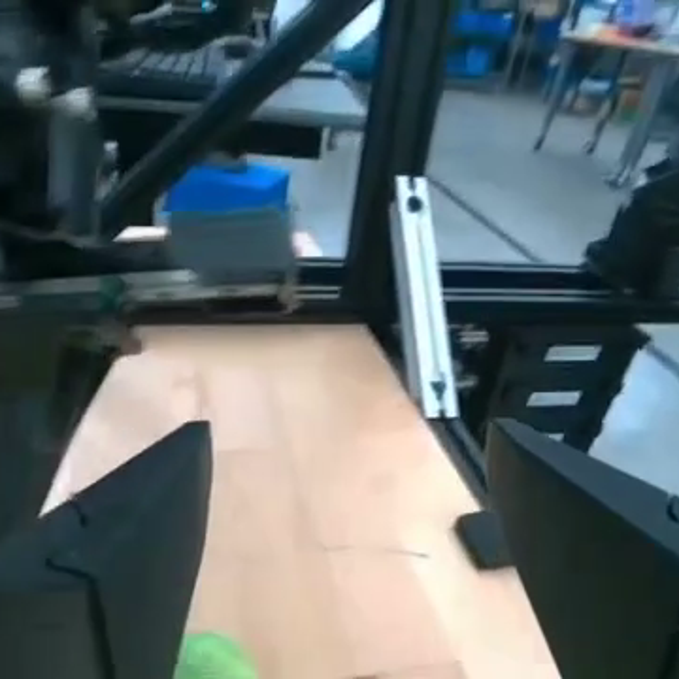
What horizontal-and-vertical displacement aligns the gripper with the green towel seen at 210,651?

left: 1.5 inches, then down: 4.3 inches

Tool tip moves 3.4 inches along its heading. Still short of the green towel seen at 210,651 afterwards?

no

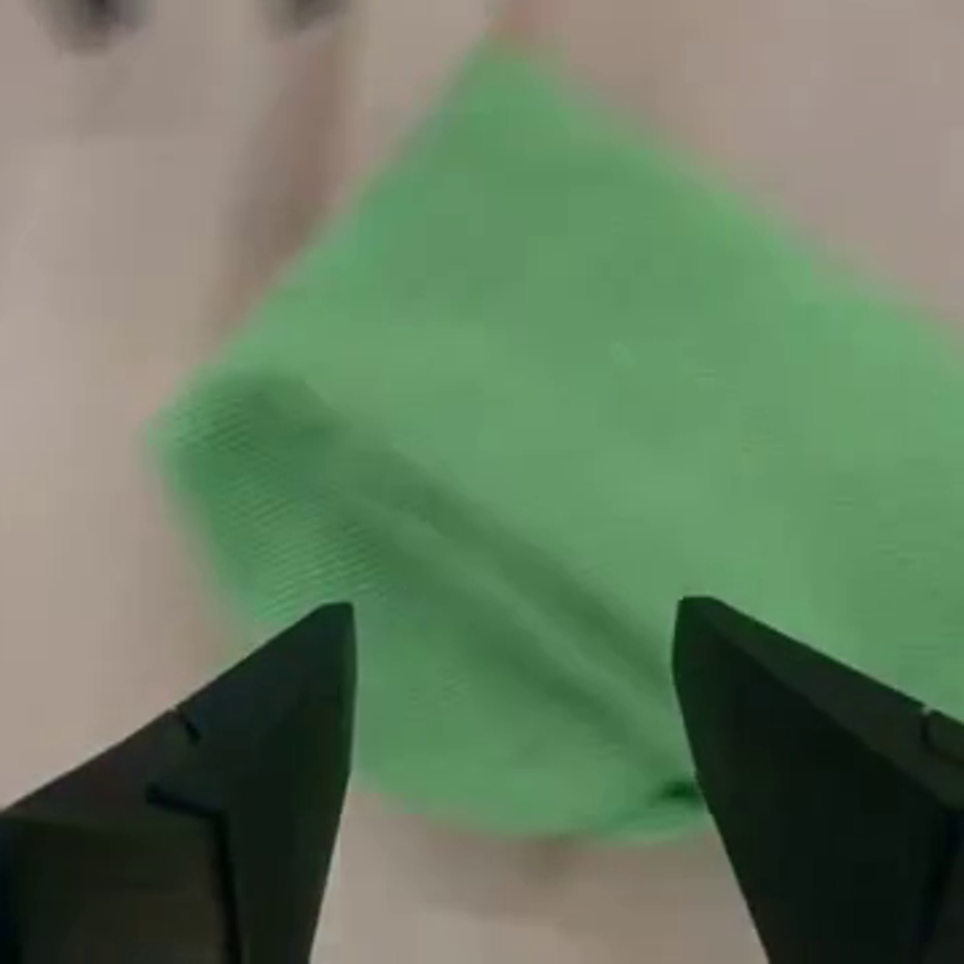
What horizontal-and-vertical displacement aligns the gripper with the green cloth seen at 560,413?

right: 0.7 inches, then up: 0.1 inches

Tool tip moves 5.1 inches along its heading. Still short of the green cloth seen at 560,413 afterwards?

no

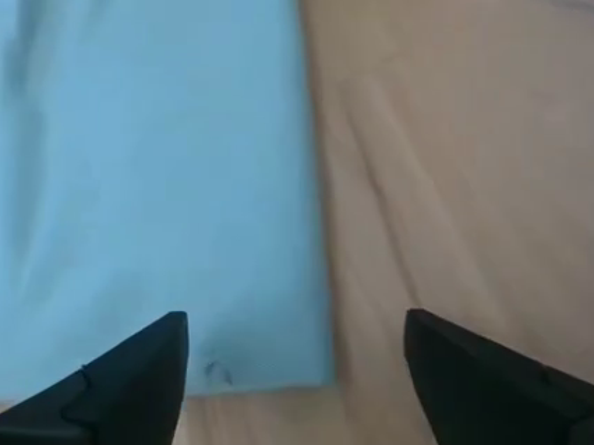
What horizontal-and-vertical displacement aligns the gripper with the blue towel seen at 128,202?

left: 2.3 inches, then up: 0.7 inches

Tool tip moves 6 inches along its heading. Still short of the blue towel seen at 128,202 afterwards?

no

